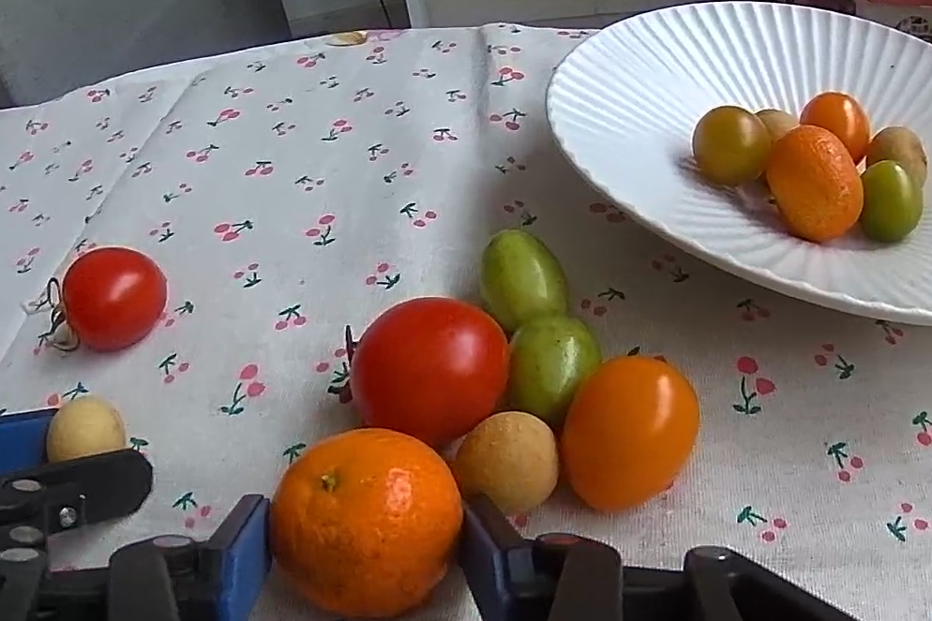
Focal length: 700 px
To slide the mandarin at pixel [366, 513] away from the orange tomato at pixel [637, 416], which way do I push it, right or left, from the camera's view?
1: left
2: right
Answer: 1: left
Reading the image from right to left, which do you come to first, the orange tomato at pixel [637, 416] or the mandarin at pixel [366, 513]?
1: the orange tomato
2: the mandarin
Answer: 1: the orange tomato
